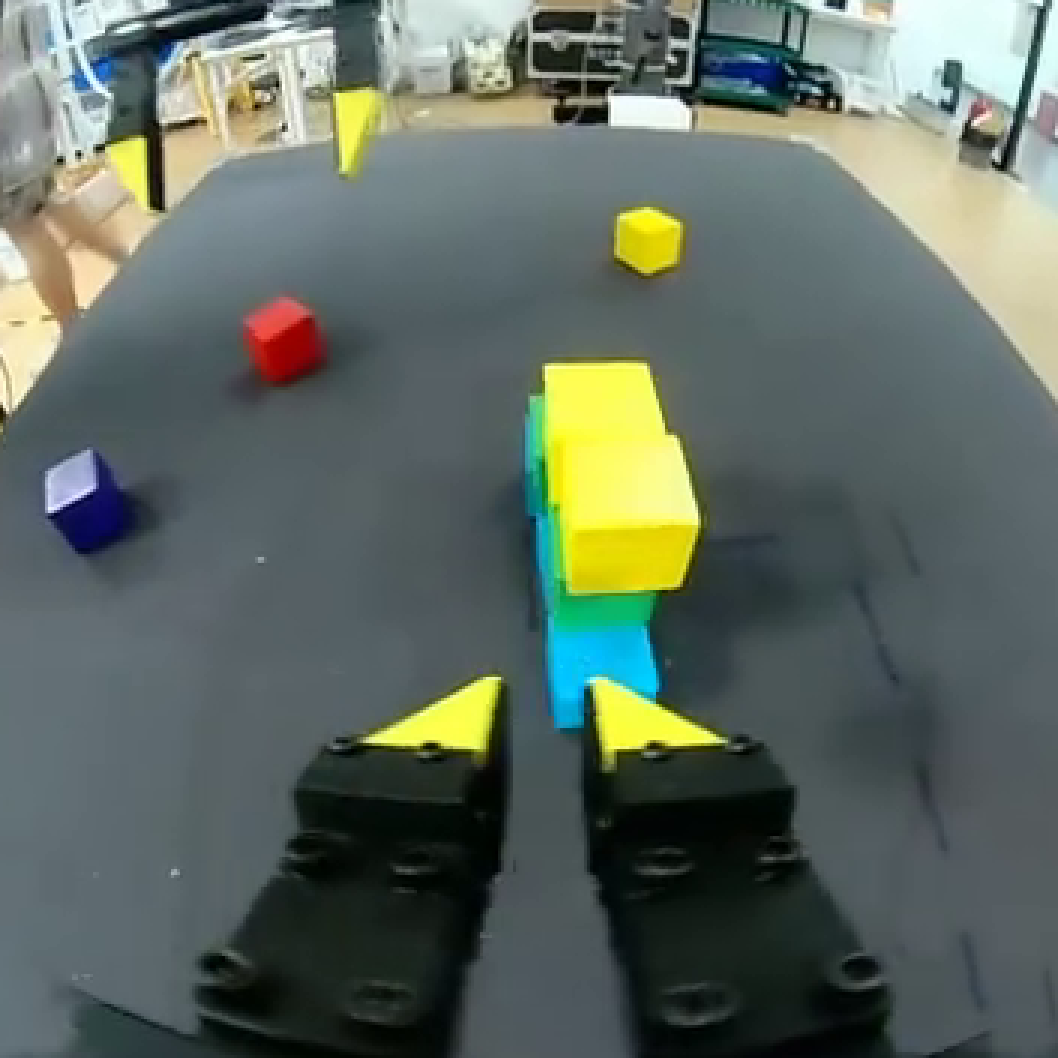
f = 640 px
Prompt: Would pushing the small purple cube at x=85, y=505 away from the yellow cube at x=630, y=520 send it rightward in this image?
Response: No.

Prompt: If the gripper always grabs whichever remaining object is closest to the camera, would it grab the red cube at x=286, y=340 later than the yellow cube at x=630, y=520?
Response: Yes.

Prompt: Rebuilding this photo as paper cutout layers, should the yellow cube at x=630, y=520 be placed in front of the small purple cube at x=85, y=505?
Response: Yes.

Prompt: If the picture were mirrored horizontally, on which side of the small purple cube at x=85, y=505 would the red cube at x=286, y=340 show up, right or left?
Response: Left.

Prompt: From the camera's view, which side of the yellow cube at x=630, y=520 should you push, right or left, to slide it toward the red cube at x=286, y=340?
Response: Right.

Prompt: Which is nearer to bumping into the bottom border of the picture: the blue cube at x=585, y=654 or the red cube at x=286, y=340?
Response: The blue cube.

